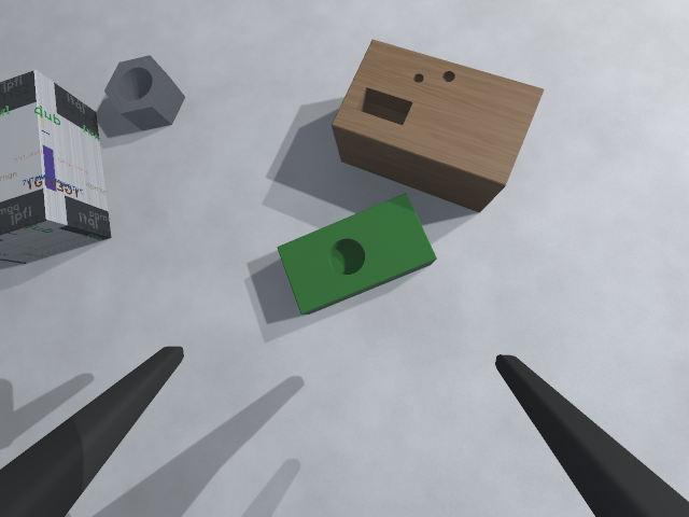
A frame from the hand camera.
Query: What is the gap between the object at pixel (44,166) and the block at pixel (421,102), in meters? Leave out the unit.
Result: 0.16
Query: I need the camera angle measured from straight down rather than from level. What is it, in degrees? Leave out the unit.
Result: 12
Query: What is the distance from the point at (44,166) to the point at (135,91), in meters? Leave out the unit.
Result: 0.08
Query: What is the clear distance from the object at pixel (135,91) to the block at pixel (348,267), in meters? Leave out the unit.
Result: 0.13
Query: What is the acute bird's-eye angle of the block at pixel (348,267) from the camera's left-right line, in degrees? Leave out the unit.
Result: 22
